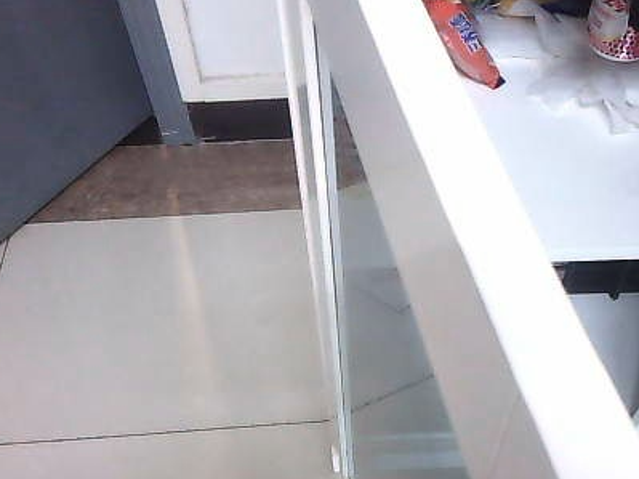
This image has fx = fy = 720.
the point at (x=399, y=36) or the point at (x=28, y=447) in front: The point at (x=399, y=36).
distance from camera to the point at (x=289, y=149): 1431 millimeters.
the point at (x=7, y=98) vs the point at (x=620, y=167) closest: The point at (x=620, y=167).
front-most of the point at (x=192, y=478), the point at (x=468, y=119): The point at (x=468, y=119).
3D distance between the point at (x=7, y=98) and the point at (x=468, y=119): 1146 millimeters.
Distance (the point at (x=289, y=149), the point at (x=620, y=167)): 823 millimeters.
